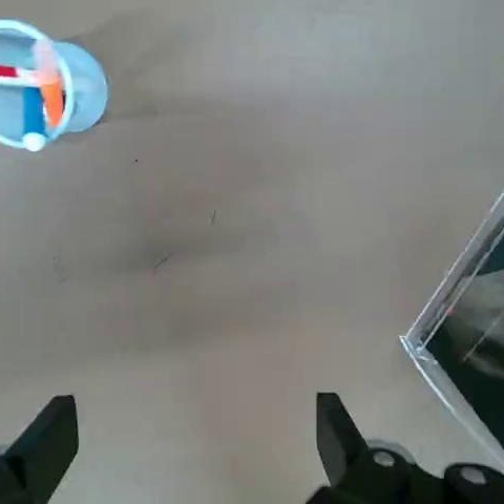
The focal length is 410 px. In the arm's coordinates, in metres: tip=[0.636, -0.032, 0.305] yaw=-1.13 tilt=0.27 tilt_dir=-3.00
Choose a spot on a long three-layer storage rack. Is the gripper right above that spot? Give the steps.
Long three-layer storage rack: at (470, 275)
Spot straight below the gripper: (237, 203)
Gap right in the image ~ 0.248 m
Gap up in the image ~ -0.074 m
Image right, in the arm's axes = (cos(yaw), sin(yaw)) = (cos(-1.13), sin(-1.13)) = (0.427, -0.904)
Image up, in the arm's axes = (-sin(yaw), cos(yaw)) = (0.904, 0.427)
Move = gap right * image right + gap up * image up = 0.248 * (0.427, -0.904) + (-0.074) * (0.904, 0.427) = (0.039, -0.256) m
Target = tip + move = (0.636, -0.032) + (0.039, -0.256) = (0.675, -0.288) m
Distance to move = sqrt(0.039**2 + (-0.256)**2) = 0.259 m
Lined up (within 0.02 m)? 0.259 >= 0.02, so no
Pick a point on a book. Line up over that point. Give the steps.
Book: at (503, 335)
Spot straight below the gripper: (237, 203)
Gap right in the image ~ 0.250 m
Gap up in the image ~ -0.101 m
Image right, in the arm's axes = (cos(yaw), sin(yaw)) = (cos(-1.13), sin(-1.13)) = (0.427, -0.904)
Image up, in the arm's axes = (-sin(yaw), cos(yaw)) = (0.904, 0.427)
Move = gap right * image right + gap up * image up = 0.250 * (0.427, -0.904) + (-0.101) * (0.904, 0.427) = (0.015, -0.269) m
Target = tip + move = (0.636, -0.032) + (0.015, -0.269) = (0.651, -0.301) m
Distance to move = sqrt(0.015**2 + (-0.269)**2) = 0.269 m
Lined up already (within 0.02 m)? 0.269 >= 0.02, so no
